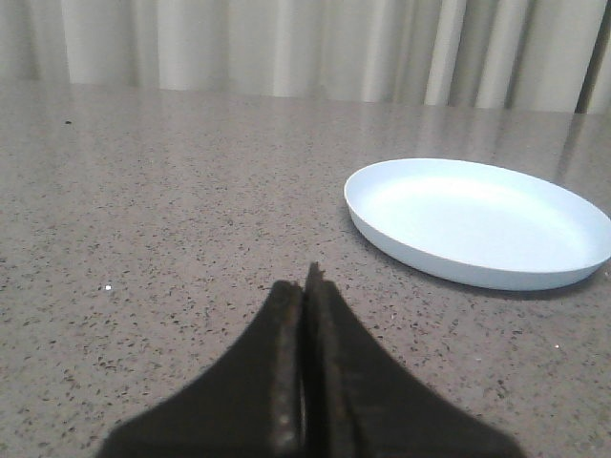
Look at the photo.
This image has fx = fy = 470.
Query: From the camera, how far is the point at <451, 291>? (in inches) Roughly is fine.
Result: About 11 in.
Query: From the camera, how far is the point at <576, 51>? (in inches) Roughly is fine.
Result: About 28 in.
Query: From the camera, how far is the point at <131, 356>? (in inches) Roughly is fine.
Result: About 8 in.
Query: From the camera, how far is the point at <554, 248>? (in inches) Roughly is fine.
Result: About 13 in.
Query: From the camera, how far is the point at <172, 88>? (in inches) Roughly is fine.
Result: About 28 in.
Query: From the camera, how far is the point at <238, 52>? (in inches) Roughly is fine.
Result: About 28 in.
